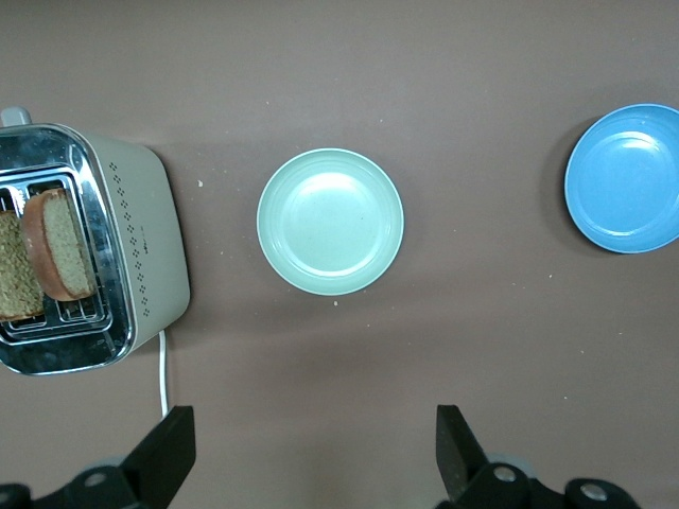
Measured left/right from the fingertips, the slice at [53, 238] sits 249 millimeters left.
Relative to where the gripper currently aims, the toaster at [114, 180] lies 225 millimeters left and 120 millimeters up.
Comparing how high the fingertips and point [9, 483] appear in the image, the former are higher.
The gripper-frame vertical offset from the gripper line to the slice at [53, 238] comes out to 63 millimeters up.
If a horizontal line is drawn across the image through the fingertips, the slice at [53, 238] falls above it.
